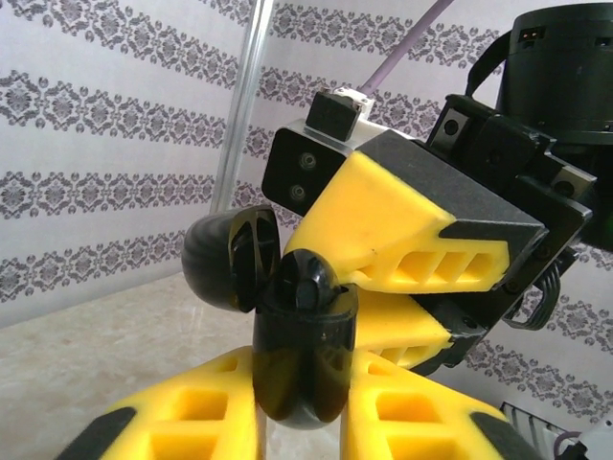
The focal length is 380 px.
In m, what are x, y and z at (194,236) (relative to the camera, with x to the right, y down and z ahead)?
(-0.021, 0.001, 0.077)

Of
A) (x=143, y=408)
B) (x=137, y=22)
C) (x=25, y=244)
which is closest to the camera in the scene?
(x=143, y=408)

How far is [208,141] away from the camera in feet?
2.79

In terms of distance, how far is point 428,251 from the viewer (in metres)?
0.09

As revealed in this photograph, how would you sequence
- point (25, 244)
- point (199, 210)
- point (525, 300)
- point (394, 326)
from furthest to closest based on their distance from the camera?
point (199, 210) > point (525, 300) > point (25, 244) > point (394, 326)

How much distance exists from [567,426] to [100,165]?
0.95 meters

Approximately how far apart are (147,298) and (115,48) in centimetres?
45.3

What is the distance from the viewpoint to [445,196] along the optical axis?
9.4cm

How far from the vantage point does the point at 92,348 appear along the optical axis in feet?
1.88

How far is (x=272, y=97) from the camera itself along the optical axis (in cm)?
85.7

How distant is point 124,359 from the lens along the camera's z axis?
0.57 meters

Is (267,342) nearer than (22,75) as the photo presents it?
Yes

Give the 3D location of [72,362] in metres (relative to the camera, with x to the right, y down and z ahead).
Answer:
(-0.327, 0.186, 0.534)

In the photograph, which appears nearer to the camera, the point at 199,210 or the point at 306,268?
the point at 306,268

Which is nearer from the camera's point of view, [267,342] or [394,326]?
[267,342]

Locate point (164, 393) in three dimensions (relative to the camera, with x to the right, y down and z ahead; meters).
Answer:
(-0.024, 0.029, 0.067)

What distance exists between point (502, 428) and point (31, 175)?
65.7 cm

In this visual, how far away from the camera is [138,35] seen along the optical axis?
62.0cm

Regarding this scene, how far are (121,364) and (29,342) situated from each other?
0.14 m

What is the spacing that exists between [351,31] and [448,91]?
234mm

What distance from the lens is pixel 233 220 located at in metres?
0.07

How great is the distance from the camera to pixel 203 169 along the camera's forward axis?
0.87 meters

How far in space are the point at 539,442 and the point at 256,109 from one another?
856 millimetres
